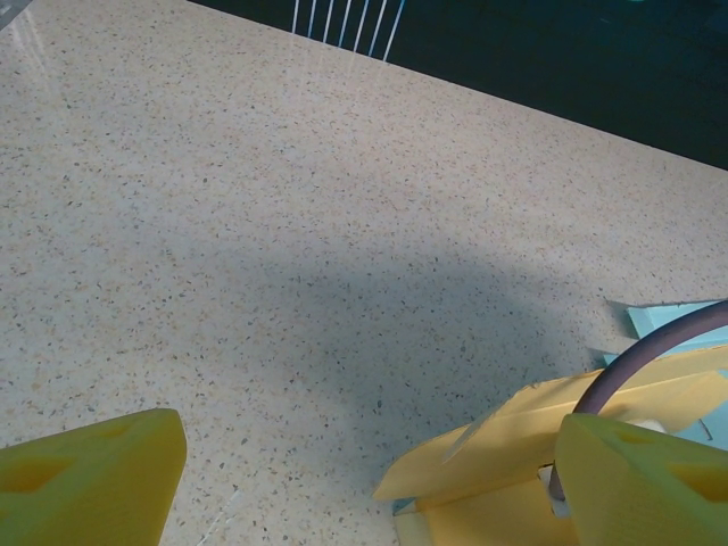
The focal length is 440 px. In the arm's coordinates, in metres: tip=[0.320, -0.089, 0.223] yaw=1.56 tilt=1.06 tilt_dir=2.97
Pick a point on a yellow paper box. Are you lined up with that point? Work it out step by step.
Yellow paper box: pixel (448, 512)
Going straight down, the gripper lands at: (273, 510)
Offset right in the image ≈ 0.110 m
Offset up in the image ≈ 0.001 m
Image right, in the arm's axes = (cos(yaw), sin(yaw)) = (cos(1.56), sin(1.56)) = (0.011, 1.000)
Image up, in the arm's axes = (-sin(yaw), cos(yaw)) = (-1.000, 0.011)
Move = offset right · image right + offset up · image up = 0.110 · (0.011, 1.000) + 0.001 · (-1.000, 0.011) = (0.000, 0.110) m
Target = tip + move = (0.320, -0.089) + (0.000, 0.110) = (0.320, 0.021) m
Length of the move = √(0.000² + 0.110²) = 0.110 m
Lined up (within 0.02 m)? 0.110 ≥ 0.02, so no
